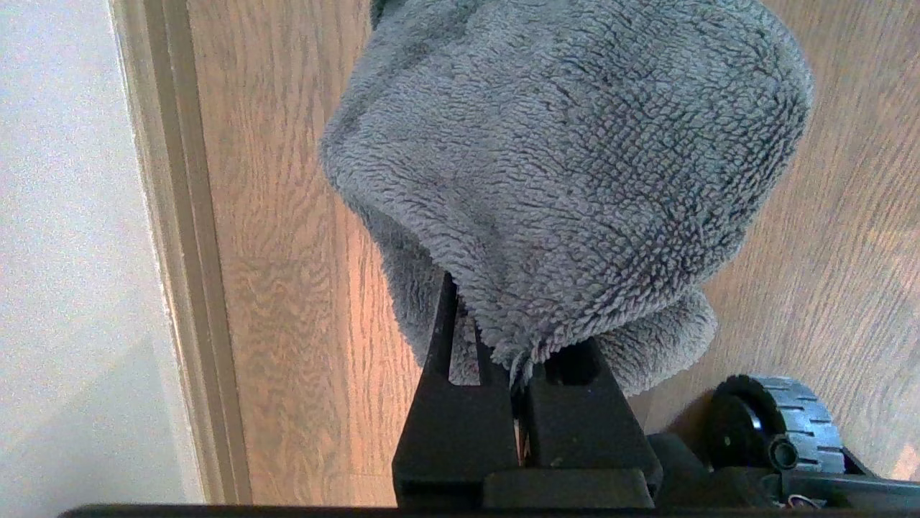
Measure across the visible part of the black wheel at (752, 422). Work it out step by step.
Physical size ≈ 13.4 cm
Edges: (706, 420), (835, 426)
Size in pixels = √((835 - 706)² + (426 - 420)²) = 129 px
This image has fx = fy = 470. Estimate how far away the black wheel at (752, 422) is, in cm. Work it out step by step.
Depth = focal length × physical size / size in pixels = 470 × 13.4 / 129 = 48.8 cm
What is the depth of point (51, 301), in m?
0.35
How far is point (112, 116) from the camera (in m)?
0.37
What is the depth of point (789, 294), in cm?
51.0
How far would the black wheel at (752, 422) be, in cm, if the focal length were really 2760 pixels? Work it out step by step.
Depth = focal length × physical size / size in pixels = 2760 × 13.4 / 129 = 286.7 cm
